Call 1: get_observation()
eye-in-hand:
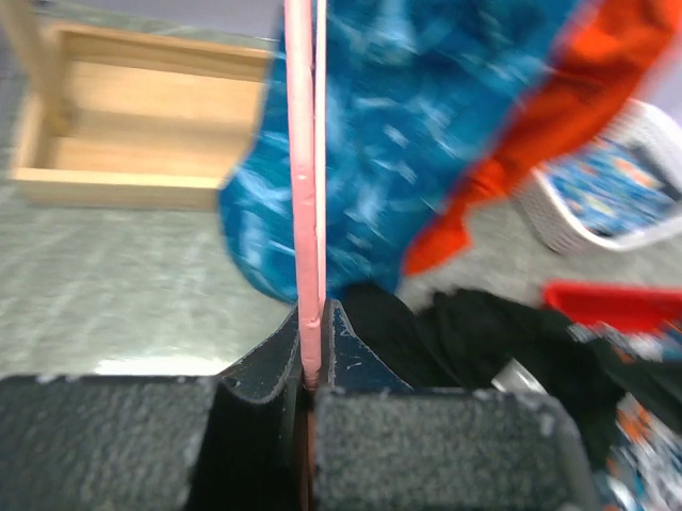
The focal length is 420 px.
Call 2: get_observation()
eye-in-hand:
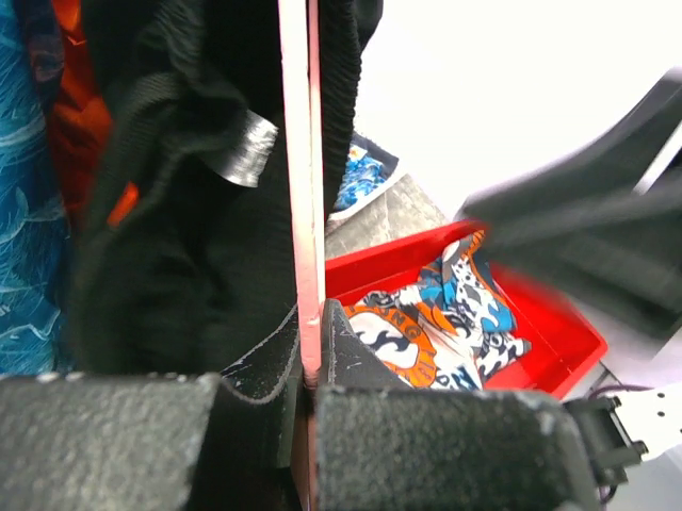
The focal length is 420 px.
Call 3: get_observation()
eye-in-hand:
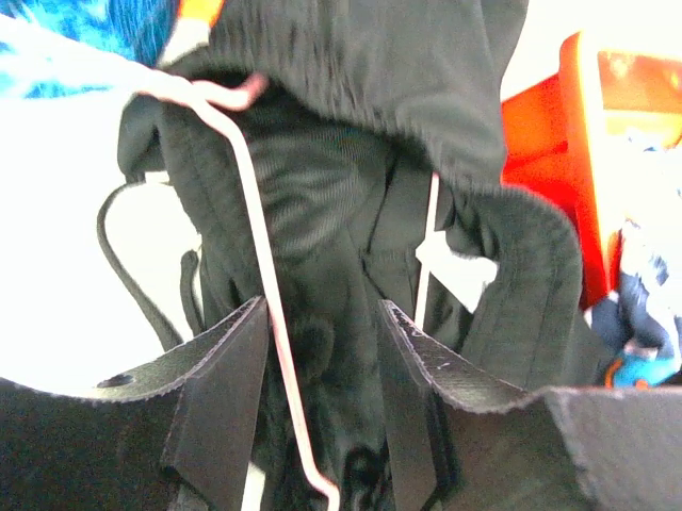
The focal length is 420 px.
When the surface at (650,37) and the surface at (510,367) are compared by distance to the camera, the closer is the surface at (510,367).
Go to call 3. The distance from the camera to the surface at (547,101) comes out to 24 centimetres.
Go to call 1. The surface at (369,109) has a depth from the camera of 41 centimetres.
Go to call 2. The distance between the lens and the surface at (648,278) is 17 centimetres.
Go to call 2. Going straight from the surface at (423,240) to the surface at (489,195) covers 43 centimetres.
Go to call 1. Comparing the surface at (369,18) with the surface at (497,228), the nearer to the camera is the surface at (369,18).
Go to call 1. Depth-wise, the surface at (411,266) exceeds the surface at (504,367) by 9 centimetres.
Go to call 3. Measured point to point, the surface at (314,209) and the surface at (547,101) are 16 centimetres apart.
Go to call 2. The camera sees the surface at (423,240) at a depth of 64 centimetres.
